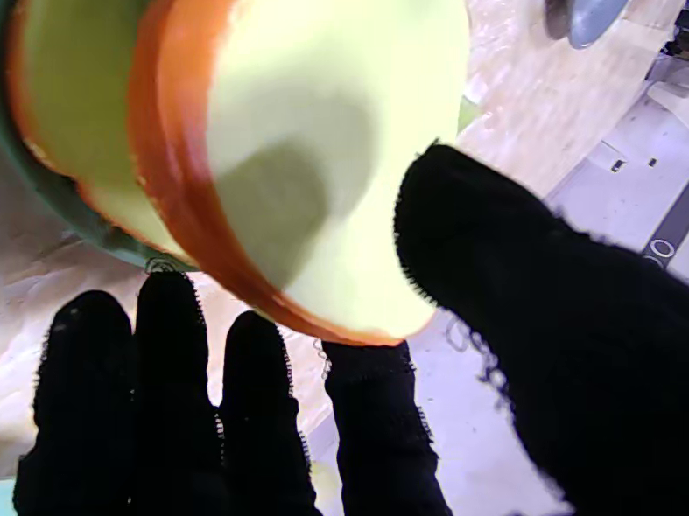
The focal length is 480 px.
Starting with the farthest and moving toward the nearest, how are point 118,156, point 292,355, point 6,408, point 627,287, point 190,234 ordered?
1. point 292,355
2. point 6,408
3. point 118,156
4. point 190,234
5. point 627,287

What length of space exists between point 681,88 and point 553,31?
62.2 centimetres

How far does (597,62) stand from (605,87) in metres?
0.10

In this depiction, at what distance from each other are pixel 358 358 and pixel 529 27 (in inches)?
11.97

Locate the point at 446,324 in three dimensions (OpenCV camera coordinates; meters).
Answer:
(0.125, 0.084, 0.603)

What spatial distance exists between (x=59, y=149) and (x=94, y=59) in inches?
0.86

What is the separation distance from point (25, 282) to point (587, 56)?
510 millimetres

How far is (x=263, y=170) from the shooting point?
0.10 metres

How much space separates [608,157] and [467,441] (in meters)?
0.55

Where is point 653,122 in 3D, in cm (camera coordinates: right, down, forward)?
(53.0, -23.2, 86.3)

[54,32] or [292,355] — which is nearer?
[54,32]

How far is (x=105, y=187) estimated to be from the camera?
119 millimetres

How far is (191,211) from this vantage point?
0.09m

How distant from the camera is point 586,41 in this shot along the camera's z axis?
1.236 feet

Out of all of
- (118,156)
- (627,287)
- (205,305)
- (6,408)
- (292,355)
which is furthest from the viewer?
(292,355)

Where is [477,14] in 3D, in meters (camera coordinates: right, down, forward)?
(0.073, -0.135, 0.274)

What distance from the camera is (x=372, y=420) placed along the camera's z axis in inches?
4.88

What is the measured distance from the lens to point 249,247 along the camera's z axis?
97 millimetres

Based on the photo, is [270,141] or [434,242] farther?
[270,141]

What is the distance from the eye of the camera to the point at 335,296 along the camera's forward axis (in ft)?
0.37

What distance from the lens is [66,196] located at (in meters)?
0.12

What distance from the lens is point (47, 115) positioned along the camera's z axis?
0.338 ft

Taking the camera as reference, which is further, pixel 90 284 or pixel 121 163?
pixel 90 284
